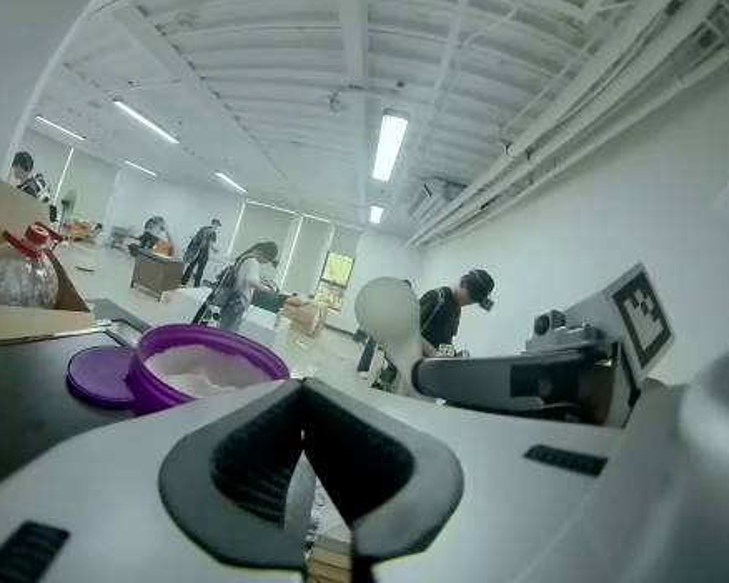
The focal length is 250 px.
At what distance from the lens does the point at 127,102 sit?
1684 mm

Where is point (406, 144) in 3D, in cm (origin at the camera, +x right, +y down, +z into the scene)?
(45.8, -137.6, 219.8)

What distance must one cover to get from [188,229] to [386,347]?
4571 millimetres

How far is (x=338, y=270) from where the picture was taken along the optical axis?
425.3cm

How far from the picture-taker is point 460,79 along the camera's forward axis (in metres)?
1.374

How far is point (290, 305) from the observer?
4271mm

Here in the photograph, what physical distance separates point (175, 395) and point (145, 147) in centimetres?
501.8

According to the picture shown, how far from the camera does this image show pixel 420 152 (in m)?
2.487

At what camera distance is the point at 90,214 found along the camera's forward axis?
2.675m

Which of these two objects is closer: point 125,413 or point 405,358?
point 405,358

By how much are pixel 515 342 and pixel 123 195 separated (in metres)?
5.940

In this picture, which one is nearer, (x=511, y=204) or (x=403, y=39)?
(x=403, y=39)

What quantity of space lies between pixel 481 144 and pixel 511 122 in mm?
511

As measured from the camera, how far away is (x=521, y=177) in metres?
1.969

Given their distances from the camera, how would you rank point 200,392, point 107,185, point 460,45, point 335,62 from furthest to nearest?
point 107,185 > point 335,62 > point 460,45 > point 200,392

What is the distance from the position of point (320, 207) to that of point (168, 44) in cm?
315.9

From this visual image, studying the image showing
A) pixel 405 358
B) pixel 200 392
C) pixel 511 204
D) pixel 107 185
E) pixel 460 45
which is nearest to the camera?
pixel 405 358

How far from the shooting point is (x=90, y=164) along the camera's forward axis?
2.492m

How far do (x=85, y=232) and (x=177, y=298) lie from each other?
2.971 metres

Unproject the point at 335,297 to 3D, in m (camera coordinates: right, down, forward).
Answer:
(-0.485, 0.103, 4.277)

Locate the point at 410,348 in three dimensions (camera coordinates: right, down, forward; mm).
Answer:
(31, 39, 174)

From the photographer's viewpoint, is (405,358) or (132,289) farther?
(132,289)

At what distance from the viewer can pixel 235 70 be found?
1523 mm
